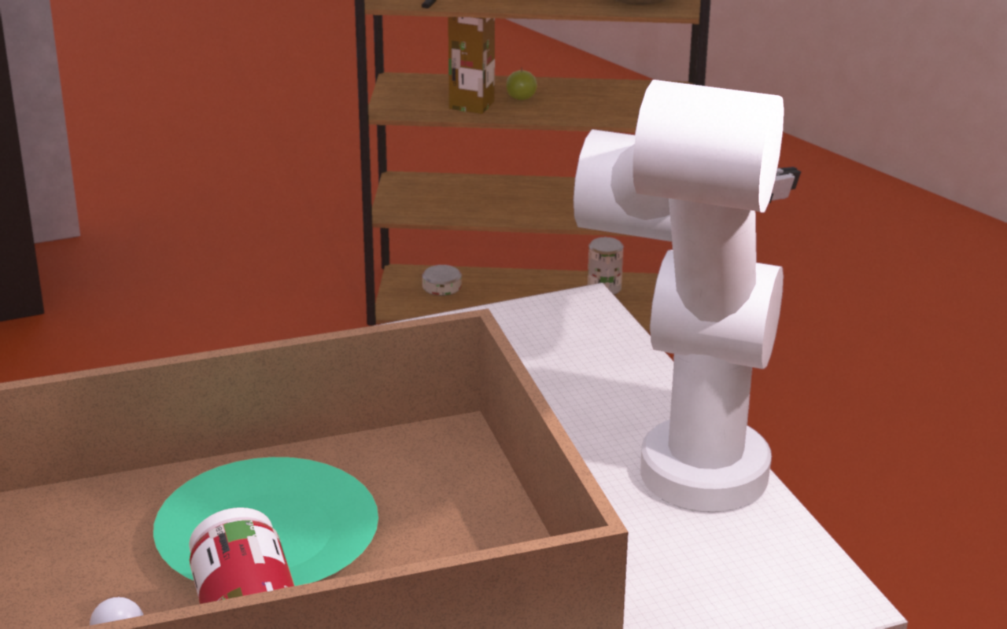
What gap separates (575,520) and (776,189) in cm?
47.3

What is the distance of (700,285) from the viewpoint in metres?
1.569

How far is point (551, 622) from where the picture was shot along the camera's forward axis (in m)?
1.502

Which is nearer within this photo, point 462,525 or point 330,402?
point 462,525

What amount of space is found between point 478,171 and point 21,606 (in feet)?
9.364

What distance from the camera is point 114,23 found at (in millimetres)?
5205

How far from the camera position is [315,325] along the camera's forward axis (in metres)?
3.665

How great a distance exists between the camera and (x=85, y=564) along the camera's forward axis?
1.621 m

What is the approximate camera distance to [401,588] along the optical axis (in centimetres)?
143.1

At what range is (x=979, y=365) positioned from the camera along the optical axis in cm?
354.3

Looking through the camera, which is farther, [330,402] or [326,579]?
[330,402]

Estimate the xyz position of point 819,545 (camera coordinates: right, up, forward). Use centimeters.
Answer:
(30.2, -22.1, 165.9)

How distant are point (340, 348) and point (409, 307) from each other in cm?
195.9

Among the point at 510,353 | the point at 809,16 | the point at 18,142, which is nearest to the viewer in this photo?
the point at 510,353

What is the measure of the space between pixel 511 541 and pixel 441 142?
2.899 meters

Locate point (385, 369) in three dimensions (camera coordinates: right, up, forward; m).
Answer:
(-0.121, -0.056, 1.789)

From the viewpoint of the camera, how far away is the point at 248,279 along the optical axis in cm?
383.9

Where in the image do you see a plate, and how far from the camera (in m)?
(295, 505), 1.698 m
